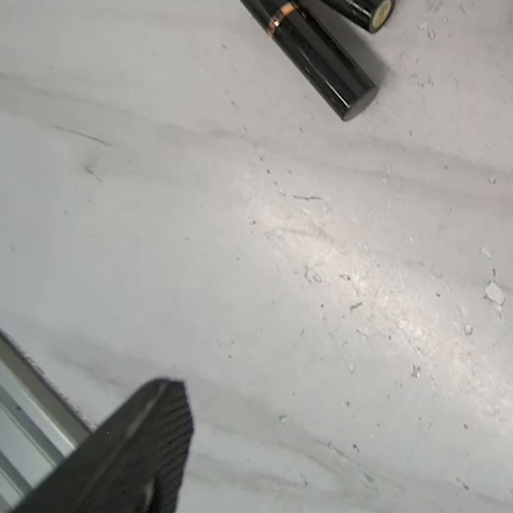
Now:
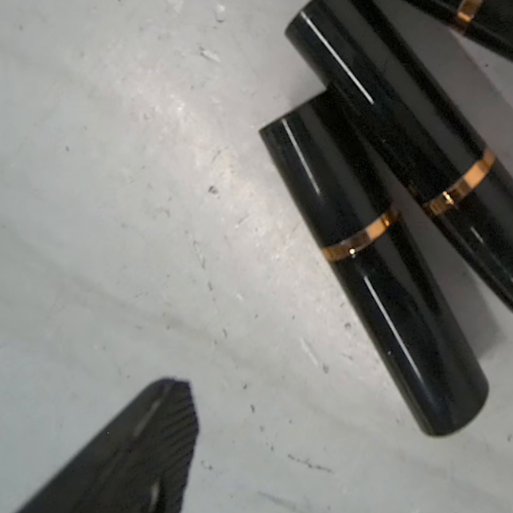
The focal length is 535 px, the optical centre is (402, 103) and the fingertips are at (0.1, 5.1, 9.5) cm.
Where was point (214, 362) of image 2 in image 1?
[242, 149]
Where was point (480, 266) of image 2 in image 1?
[343, 8]
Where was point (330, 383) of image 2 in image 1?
[305, 138]
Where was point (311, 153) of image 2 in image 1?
out of view
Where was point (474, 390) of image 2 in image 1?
[364, 86]
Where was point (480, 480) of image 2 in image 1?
[403, 170]
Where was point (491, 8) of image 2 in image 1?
out of view
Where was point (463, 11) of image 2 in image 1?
out of view
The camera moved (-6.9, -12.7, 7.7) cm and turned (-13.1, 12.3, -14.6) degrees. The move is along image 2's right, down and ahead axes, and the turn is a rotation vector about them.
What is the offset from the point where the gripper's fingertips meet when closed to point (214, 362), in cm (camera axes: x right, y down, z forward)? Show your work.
In image 1: (242, 149)
Lens distortion: small
Without the rotation = (242, 149) rotated by (13.1, -12.3, 14.6) degrees = (112, -37)
Disparity in y = -37 − 362 = -399 px
Pixels from centre = -37 − 103 = -140 px
Depth = (focal length × move down − pixels from centre × move ahead) ÷ disparity = (535 × (-12.7) − (-140) × 7.7) ÷ (-399) = (-6794.5 − (-1078)) ÷ (-399) = -5716.5 ÷ (-399) = 14.3 cm
Right of the camera ≈ -5.0 cm
Down from the camera ≈ 6.5 cm
Offset = (right, down, depth) − fingertips = (-5.0, 6.5, 14.3) − (0.1, 5.1, 9.5) = (-5.1, 1.4, 4.8) cm
Would closing now pinch that exact spot? no
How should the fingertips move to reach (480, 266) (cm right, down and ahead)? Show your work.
In image 1: (343, 8)
Lens distortion: small
Without the rotation = (343, 8) rotated by (13.1, -12.3, 14.6) degrees = (260, -162)
Disparity in y = -162 − 266 = -428 px
Pixels from centre = -162 − 103 = -265 px
Depth = (focal length × move down − pixels from centre × move ahead) ÷ disparity = (535 × (-12.7) − (-265) × 7.7) ÷ (-428) = (-6794.5 − (-2040.5)) ÷ (-428) = -4754 ÷ (-428) = 11.1 cm
Right of the camera ≈ 1.6 cm
Down from the camera ≈ 3.2 cm
Offset = (right, down, depth) − fingertips = (1.6, 3.2, 11.1) − (0.1, 5.1, 9.5) = (1.5, -1.9, 1.6) cm
Would closing now pinch that exact spot? no
